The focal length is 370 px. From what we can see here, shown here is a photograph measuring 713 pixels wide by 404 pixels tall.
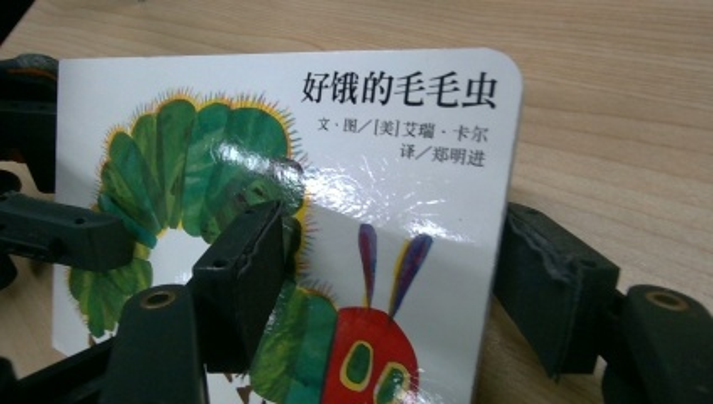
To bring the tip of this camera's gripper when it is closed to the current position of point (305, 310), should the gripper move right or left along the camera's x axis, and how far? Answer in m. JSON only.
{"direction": "left", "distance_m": 0.022}

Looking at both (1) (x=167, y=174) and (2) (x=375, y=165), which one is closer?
(2) (x=375, y=165)

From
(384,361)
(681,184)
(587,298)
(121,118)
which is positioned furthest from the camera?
(121,118)

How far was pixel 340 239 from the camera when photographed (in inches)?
3.36

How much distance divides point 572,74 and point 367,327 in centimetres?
11.3

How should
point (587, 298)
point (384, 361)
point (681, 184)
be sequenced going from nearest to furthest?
point (587, 298) < point (384, 361) < point (681, 184)

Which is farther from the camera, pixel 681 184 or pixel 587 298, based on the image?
pixel 681 184

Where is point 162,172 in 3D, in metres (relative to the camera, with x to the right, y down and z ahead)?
(-0.067, -0.010, 0.126)

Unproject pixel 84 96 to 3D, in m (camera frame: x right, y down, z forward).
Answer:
(-0.105, -0.041, 0.140)

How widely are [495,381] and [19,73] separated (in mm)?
236

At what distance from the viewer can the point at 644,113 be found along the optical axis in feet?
0.381

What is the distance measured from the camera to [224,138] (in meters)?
0.108

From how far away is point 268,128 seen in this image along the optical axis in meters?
0.094

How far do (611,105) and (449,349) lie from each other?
10.1 cm

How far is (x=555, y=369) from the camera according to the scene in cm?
6.7

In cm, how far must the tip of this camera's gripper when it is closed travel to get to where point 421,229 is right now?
3.5

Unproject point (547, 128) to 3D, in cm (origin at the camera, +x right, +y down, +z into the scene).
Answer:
(6.7, -2.5, 12.7)

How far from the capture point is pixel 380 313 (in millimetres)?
86

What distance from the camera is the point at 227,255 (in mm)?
68

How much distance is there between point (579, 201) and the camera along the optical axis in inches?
4.52

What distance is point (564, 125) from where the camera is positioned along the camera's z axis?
0.125 meters

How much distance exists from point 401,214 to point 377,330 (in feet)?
0.101

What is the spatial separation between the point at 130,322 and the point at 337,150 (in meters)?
0.052

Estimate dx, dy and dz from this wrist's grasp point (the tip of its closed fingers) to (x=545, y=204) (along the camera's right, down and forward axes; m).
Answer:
(0.053, -0.006, 0.006)

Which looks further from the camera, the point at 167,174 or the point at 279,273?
the point at 167,174

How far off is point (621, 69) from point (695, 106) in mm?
24

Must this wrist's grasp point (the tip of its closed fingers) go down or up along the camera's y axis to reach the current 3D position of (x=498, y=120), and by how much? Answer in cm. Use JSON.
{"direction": "up", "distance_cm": 2.2}
